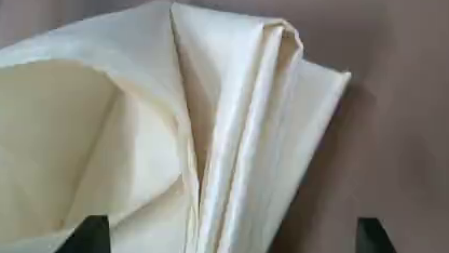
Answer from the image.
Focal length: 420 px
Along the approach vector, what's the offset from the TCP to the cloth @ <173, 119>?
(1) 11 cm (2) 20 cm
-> (1)
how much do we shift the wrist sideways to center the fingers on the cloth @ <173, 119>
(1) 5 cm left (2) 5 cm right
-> (1)
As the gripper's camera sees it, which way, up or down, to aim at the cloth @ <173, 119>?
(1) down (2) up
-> (2)
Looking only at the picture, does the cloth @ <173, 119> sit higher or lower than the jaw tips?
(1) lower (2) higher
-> (2)
